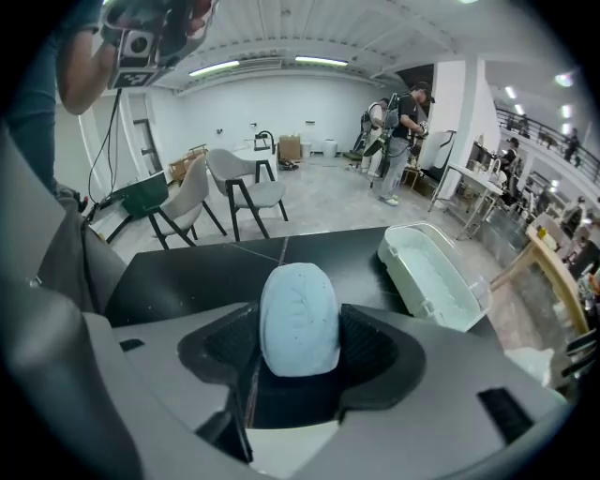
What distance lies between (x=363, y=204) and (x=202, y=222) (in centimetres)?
204.6

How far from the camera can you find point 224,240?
4.087 ft

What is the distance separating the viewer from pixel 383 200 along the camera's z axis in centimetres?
184.4

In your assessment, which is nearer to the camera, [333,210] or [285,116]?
[333,210]

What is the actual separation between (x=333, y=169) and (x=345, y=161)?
1.005m

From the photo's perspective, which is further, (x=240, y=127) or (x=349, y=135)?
(x=349, y=135)

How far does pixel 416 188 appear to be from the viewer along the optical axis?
87.68 inches

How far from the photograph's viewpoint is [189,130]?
3.067m

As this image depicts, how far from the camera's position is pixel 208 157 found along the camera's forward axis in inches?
30.23

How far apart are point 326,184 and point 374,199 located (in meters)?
0.819

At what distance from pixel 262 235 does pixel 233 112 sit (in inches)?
172.59

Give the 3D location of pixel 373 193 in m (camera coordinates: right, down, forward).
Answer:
(1.145, -0.675, 2.015)

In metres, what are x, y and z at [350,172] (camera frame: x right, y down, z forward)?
(1.067, -1.378, 2.799)

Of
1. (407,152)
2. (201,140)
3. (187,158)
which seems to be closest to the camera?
(407,152)

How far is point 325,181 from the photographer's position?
7.737 feet

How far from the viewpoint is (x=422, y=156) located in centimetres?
205.5

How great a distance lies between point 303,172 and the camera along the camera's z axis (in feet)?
9.174

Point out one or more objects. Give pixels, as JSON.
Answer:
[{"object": "dish", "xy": [430, 277]}, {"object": "soap", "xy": [298, 318]}]
